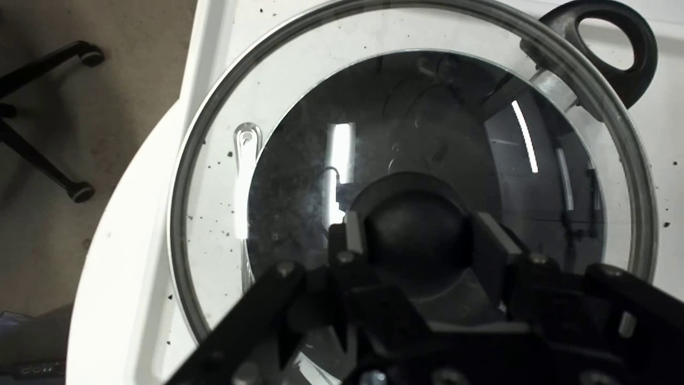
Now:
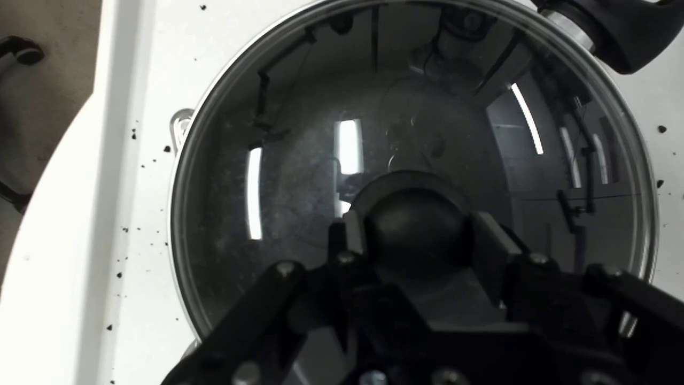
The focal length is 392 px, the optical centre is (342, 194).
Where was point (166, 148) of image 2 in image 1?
[229, 154]
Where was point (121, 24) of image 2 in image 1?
[203, 52]
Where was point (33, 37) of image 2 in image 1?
[97, 42]
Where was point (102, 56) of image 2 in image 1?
[187, 77]
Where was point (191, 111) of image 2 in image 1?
[252, 125]
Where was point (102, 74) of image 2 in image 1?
[185, 91]
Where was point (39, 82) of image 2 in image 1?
[98, 82]
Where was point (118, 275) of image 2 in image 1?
hidden
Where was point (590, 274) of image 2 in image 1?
on the gripper
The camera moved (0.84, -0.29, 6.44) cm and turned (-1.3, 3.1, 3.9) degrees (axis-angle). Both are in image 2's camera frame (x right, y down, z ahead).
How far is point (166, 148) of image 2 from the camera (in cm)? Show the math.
Same point in image 1: (229, 154)
Lens distortion: small
With the camera's turn undone = (229, 154) rotated by (1.3, -3.1, -3.9) degrees = (203, 153)
Disparity in x = 203 - 166 = 37 px
Pixels from centre = 203 - 342 = -139 px
Depth = (focal length · move right - pixels from centre · move ahead) / disparity = (392 · 0.84 - (-139) · 6.44) / 37 = (329.28 - (-895.16)) / 37 = 1224.44 / 37 = 33.1 cm
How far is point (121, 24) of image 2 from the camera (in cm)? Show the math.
Same point in image 1: (203, 52)
Lens distortion: small
With the camera's turn undone = (203, 52) rotated by (1.3, -3.1, -3.9) degrees = (167, 49)
Disparity in x = 167 - 121 = 46 px
Pixels from centre = 167 - 342 = -175 px
Depth = (focal length · move right - pixels from centre · move ahead) / disparity = (392 · 0.84 - (-175) · 6.44) / 46 = (329.28 - (-1127)) / 46 = 1456.28 / 46 = 31.7 cm
